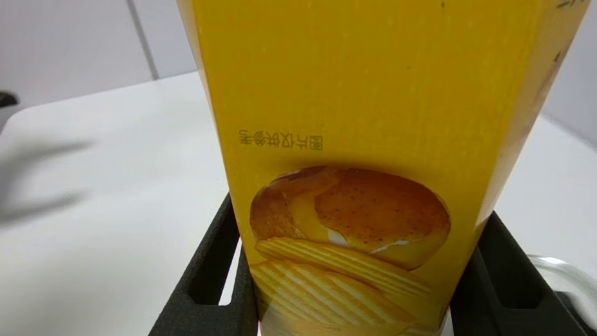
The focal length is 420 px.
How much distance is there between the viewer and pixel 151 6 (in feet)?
1.859

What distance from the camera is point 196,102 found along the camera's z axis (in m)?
0.565

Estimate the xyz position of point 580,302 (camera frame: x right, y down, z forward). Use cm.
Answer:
(15.8, 7.5, 22.3)

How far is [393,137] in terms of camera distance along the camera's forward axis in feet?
0.222

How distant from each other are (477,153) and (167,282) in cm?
29.8

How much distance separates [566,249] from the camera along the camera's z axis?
1.018ft

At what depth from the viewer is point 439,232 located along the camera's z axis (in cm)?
7.9

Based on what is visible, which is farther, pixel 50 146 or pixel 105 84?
pixel 105 84

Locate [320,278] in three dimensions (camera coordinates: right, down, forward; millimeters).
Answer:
(5, 24, 88)

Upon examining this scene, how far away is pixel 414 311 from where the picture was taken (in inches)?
3.68

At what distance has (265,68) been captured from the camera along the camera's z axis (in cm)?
6.3

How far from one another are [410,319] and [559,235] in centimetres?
29.3

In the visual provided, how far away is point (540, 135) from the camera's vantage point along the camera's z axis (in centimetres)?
43.8

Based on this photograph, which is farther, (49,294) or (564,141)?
(564,141)

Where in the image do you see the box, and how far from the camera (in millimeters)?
(372, 120), 66 millimeters

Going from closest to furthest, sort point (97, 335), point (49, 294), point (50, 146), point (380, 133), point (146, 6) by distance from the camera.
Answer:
point (380, 133) < point (97, 335) < point (49, 294) < point (50, 146) < point (146, 6)

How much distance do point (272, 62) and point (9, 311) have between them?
1.140ft

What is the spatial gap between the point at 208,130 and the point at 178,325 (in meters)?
0.438
